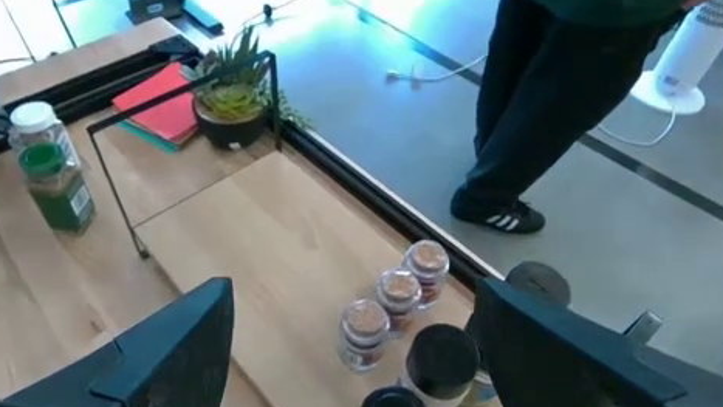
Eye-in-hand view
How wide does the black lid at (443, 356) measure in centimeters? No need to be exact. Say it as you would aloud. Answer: Four centimetres
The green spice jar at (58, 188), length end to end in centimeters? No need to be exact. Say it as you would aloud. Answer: Eleven centimetres
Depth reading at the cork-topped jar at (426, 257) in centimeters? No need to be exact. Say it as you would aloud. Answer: Forty-four centimetres
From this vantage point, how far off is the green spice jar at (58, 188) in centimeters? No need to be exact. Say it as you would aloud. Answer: Fifty-three centimetres
